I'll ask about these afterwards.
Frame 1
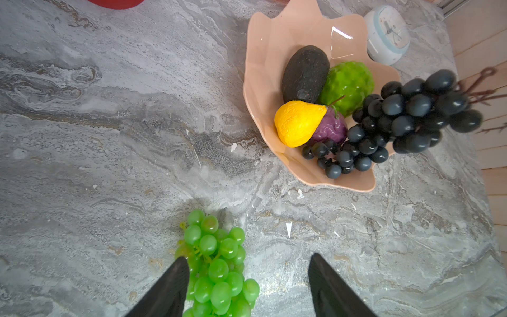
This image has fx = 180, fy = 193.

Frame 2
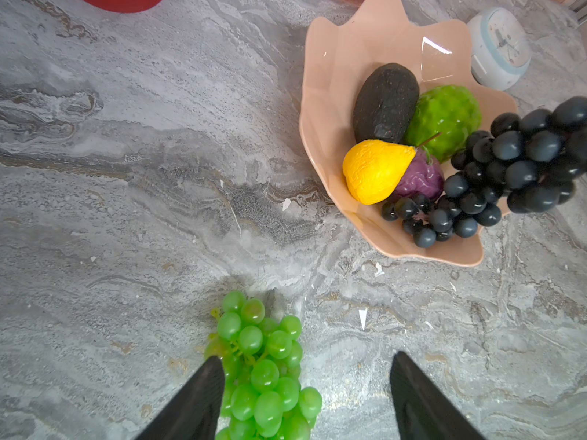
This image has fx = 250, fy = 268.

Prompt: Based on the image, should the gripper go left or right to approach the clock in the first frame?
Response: right

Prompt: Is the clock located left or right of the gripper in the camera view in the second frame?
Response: right

